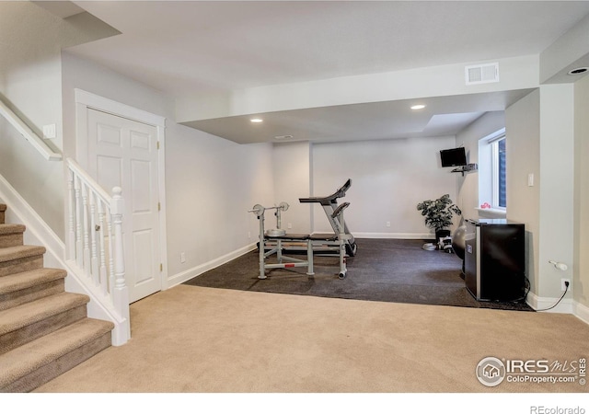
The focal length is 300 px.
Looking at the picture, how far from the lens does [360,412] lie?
4.83 feet

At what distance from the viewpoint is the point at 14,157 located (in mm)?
2605

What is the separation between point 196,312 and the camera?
9.35 feet

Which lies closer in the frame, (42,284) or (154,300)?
(42,284)

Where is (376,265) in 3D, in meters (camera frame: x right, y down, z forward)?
(1.27, 0.90, 4.59)

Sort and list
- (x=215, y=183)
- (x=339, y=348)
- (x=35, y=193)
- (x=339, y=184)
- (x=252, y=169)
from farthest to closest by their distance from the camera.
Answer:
(x=339, y=184) > (x=252, y=169) > (x=215, y=183) > (x=35, y=193) > (x=339, y=348)

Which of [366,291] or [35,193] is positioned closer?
[35,193]

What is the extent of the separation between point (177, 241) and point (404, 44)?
3263mm

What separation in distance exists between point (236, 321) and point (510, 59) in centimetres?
343

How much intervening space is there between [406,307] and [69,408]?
2615 mm

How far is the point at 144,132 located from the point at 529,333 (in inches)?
159

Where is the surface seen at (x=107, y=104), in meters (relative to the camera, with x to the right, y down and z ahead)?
(-1.77, -0.97, 2.80)

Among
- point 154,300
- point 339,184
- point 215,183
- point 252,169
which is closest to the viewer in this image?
point 154,300

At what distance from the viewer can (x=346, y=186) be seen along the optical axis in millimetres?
4594

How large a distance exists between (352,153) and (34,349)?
670 centimetres

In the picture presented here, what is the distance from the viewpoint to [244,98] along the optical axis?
11.4ft

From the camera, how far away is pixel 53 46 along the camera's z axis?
7.99 ft

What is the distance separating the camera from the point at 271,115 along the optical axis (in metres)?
3.57

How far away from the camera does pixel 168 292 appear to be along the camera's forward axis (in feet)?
11.4

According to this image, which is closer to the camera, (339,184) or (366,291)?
(366,291)

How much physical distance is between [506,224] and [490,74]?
4.70 ft

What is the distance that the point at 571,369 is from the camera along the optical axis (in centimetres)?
183

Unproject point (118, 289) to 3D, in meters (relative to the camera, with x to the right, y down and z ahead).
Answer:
(-1.33, 0.62, 2.24)
